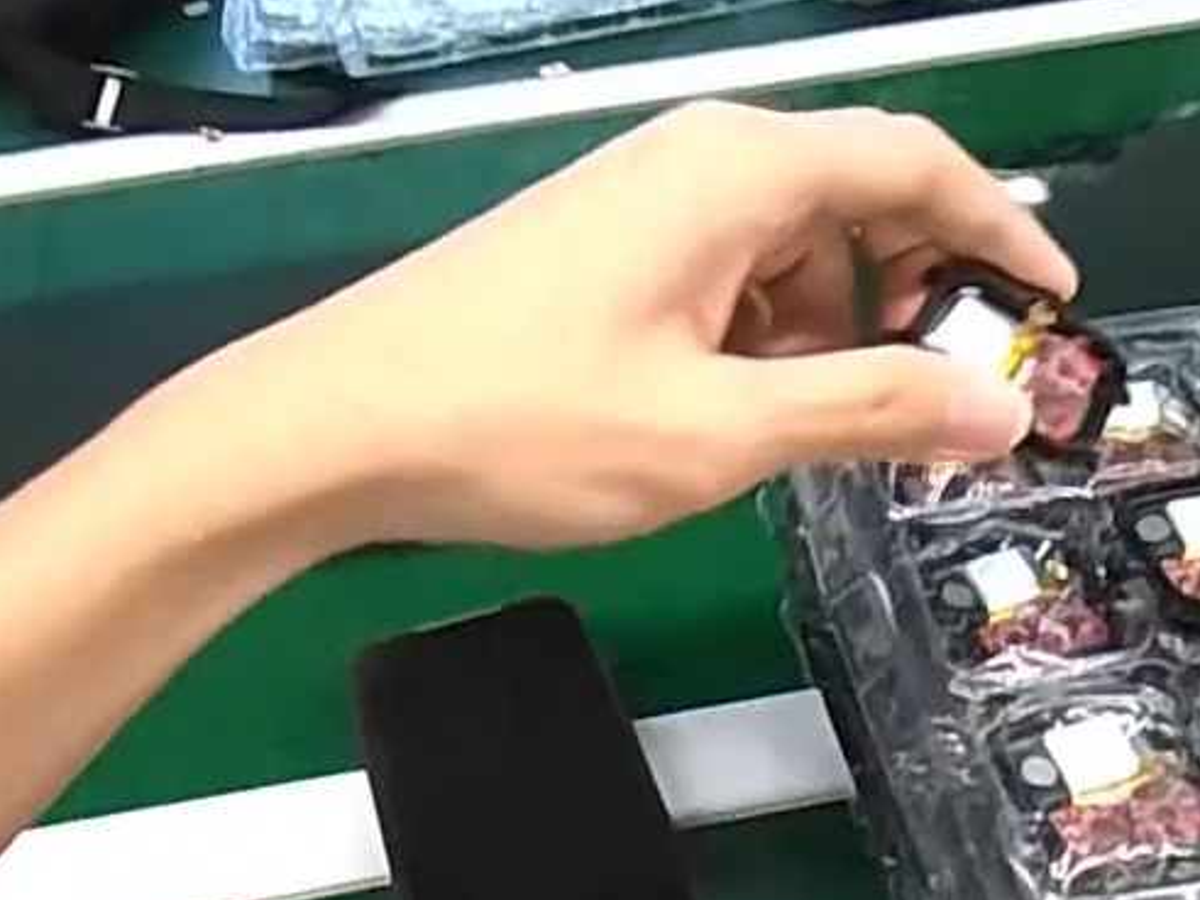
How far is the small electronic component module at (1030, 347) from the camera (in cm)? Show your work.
Opposite edges: (932, 279), (1108, 420)
True size ≈ 4.6 cm
Size in pixels = √((1108 − 932)² + (420 − 279)²) = 226 px
Focal length ≈ 1380 px
Depth = focal length × true size / size in pixels = 1380 × 4.6 / 226 = 28.1 cm
